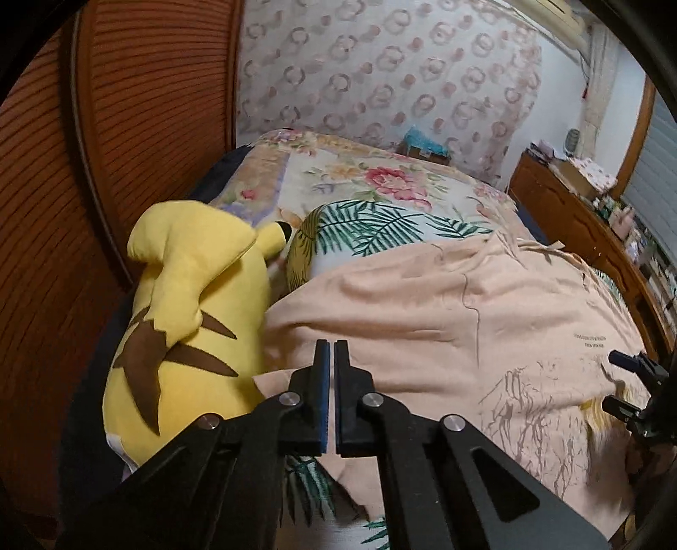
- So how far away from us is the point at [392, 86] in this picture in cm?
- 132.5 cm
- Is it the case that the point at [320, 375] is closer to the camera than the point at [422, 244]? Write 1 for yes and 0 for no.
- 1
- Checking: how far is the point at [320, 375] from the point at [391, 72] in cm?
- 187.5 cm
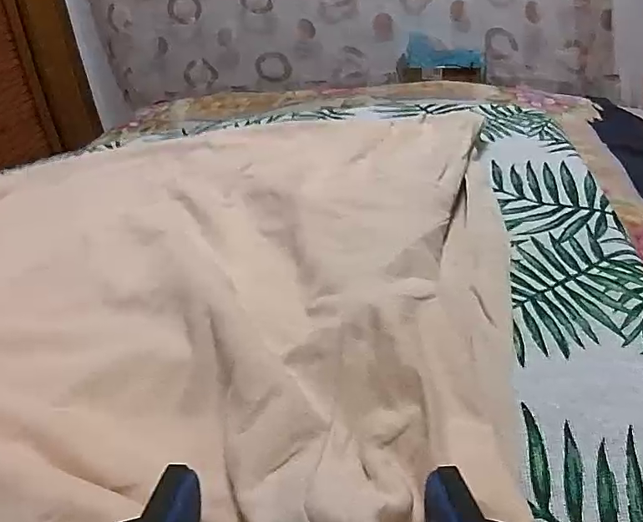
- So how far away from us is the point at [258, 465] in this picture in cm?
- 11.7 cm
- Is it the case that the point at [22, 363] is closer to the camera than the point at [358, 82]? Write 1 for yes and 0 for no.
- 1
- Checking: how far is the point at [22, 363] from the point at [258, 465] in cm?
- 11.7 cm
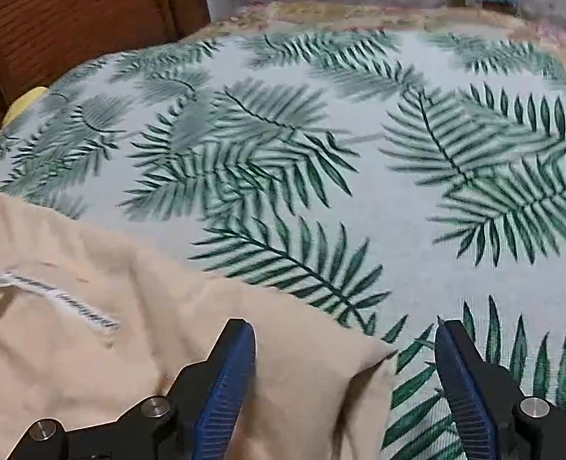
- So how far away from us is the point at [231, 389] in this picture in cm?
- 9.3 cm
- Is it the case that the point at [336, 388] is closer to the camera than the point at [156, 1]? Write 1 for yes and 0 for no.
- 1
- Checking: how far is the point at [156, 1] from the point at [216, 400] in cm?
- 143.3 cm
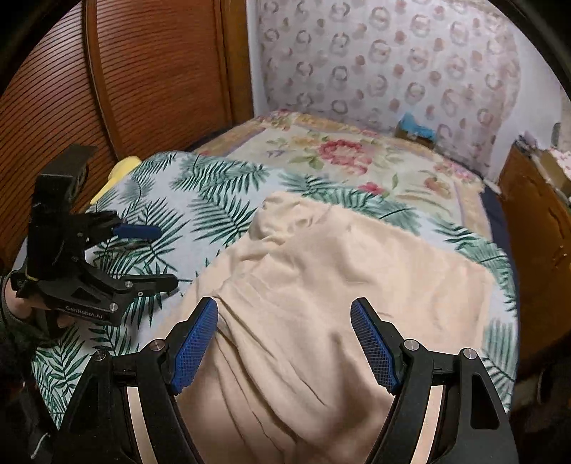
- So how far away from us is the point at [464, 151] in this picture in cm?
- 117.3 cm
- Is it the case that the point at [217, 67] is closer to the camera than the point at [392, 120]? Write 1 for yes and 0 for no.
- 1
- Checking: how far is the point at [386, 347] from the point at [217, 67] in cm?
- 127.9 cm
